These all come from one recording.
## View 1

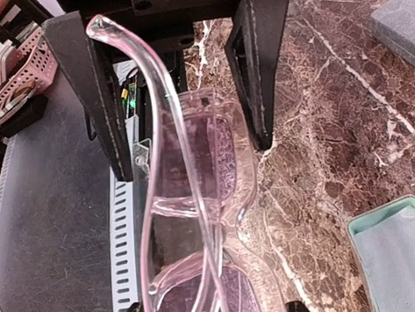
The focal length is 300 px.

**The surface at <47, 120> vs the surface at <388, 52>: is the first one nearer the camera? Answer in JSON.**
{"estimate": false}

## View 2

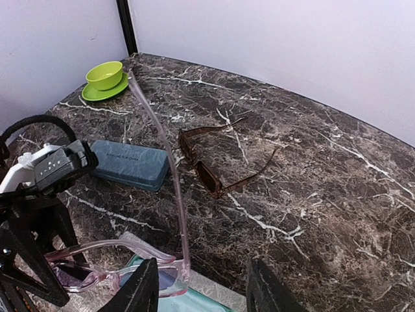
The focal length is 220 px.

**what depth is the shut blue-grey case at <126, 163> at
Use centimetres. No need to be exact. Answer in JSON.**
{"estimate_cm": 36}

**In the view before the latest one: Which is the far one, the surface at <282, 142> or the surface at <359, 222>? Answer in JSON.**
{"estimate": "surface at <282, 142>"}

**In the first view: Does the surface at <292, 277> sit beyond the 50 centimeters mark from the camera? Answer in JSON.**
{"estimate": false}

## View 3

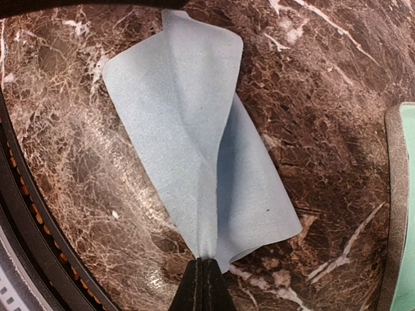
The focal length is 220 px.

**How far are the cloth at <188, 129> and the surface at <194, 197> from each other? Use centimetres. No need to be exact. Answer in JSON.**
{"estimate_cm": 4}

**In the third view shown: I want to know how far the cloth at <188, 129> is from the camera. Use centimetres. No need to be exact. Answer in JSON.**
{"estimate_cm": 12}

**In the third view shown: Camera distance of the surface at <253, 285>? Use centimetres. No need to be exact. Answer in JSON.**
{"estimate_cm": 11}

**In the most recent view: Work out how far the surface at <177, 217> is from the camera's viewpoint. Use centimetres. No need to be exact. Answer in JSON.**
{"estimate_cm": 12}

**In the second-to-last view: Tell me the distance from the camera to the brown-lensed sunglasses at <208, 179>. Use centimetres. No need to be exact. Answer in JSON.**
{"estimate_cm": 36}

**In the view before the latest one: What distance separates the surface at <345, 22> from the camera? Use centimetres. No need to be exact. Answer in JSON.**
{"estimate_cm": 36}

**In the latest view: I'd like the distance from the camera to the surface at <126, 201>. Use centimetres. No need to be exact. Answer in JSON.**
{"estimate_cm": 12}

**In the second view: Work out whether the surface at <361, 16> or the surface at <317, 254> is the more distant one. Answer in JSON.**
{"estimate": "surface at <361, 16>"}

